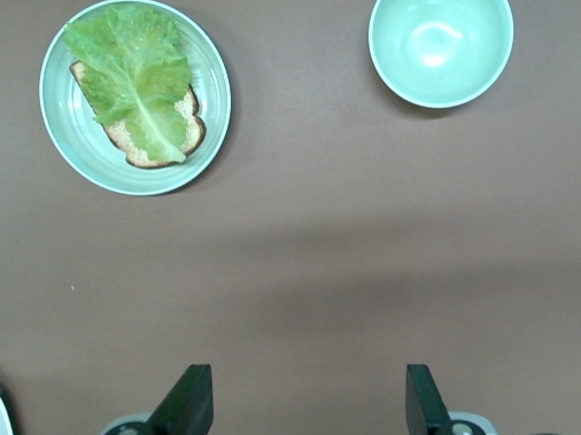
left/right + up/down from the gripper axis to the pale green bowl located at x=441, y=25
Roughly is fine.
Slide 12 cm to the right and 23 cm up.
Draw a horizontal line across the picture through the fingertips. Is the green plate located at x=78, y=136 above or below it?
In the picture, the green plate located at x=78, y=136 is above the fingertips.
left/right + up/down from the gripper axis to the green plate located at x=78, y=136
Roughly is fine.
Slide 27 cm to the left and 12 cm up.
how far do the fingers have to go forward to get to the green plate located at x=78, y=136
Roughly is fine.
32 cm.
